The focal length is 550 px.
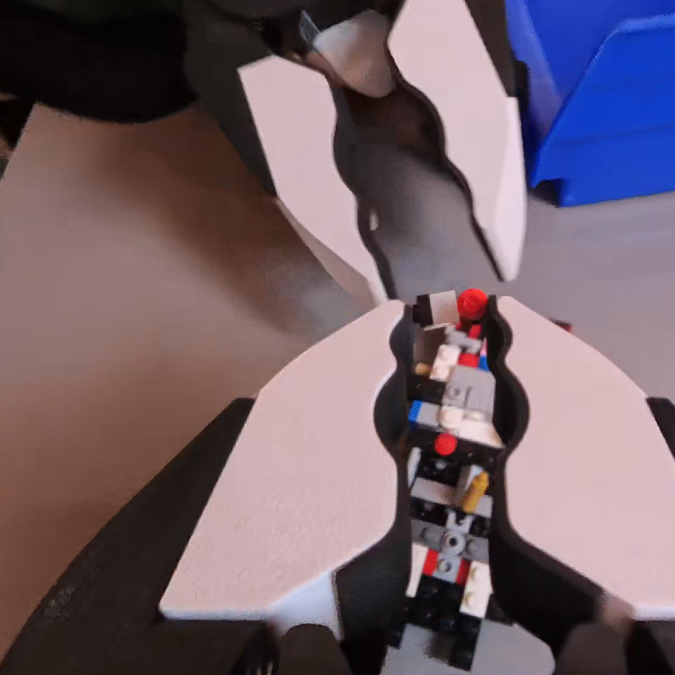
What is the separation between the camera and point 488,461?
0.195 metres

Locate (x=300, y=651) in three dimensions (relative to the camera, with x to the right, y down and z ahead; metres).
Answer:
(-0.003, 0.033, 0.060)

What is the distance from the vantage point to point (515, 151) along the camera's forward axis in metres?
0.160

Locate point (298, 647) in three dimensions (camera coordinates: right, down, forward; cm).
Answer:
(-0.3, 3.3, 6.0)

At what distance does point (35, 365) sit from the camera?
0.268 m

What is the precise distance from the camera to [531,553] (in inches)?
2.57

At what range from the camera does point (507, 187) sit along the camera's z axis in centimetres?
16.1

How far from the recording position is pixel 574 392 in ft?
0.292

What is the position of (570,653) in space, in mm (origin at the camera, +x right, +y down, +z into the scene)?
(25, 34, 54)

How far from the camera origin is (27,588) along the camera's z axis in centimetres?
22.4

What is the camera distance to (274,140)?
18.1cm

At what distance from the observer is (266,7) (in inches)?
6.83
